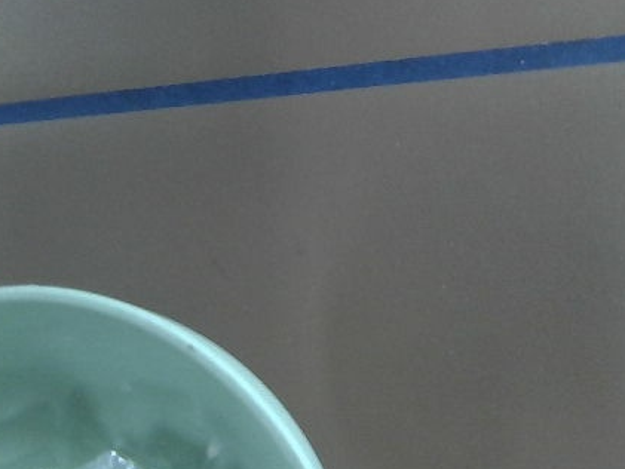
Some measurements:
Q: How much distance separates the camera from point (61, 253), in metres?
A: Approximately 0.290 metres
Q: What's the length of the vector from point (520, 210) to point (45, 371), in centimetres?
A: Approximately 16.7 centimetres
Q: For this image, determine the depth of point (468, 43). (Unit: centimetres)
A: Approximately 26.0 centimetres
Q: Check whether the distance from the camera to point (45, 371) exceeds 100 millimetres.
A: Yes
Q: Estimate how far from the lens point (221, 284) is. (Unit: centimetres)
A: Approximately 27.1 centimetres
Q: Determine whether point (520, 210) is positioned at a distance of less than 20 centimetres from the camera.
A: No
